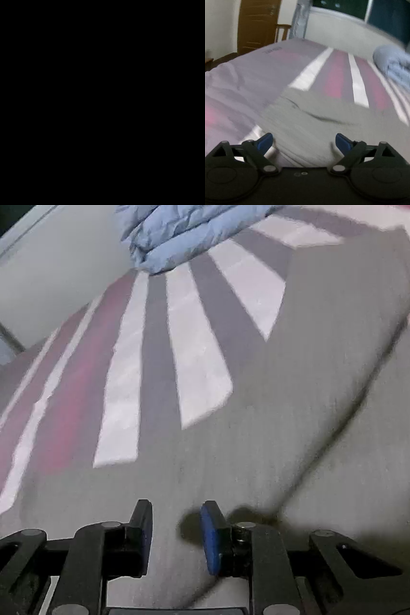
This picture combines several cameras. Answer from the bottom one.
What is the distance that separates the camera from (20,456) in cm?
47.1

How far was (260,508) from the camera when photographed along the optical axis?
0.189 metres

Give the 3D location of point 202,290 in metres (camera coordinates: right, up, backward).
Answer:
(-0.002, 0.170, -0.493)

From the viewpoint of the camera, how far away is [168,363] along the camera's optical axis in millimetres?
390

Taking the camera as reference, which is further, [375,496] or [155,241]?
[155,241]

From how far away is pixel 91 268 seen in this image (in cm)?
143.3

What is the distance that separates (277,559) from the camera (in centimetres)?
7.7

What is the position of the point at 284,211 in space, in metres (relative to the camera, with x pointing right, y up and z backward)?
(0.154, 0.366, -0.578)

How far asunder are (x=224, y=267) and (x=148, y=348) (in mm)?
185

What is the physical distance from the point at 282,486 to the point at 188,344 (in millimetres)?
241

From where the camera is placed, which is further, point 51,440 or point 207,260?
point 207,260

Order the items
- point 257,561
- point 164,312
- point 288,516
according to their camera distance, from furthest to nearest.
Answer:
point 164,312
point 288,516
point 257,561

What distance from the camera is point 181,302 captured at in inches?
19.91

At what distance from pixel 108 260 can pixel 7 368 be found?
2.111 ft

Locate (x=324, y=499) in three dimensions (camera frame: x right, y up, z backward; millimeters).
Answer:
(62, -46, -174)

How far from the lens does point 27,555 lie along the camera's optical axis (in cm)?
7.2

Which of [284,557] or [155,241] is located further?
[155,241]

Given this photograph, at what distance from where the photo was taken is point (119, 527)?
93mm

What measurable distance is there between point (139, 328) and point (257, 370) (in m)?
0.310

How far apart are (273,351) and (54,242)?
4.759ft

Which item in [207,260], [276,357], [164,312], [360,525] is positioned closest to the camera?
[360,525]

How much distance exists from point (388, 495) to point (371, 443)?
34 mm

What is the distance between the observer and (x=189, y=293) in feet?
1.699
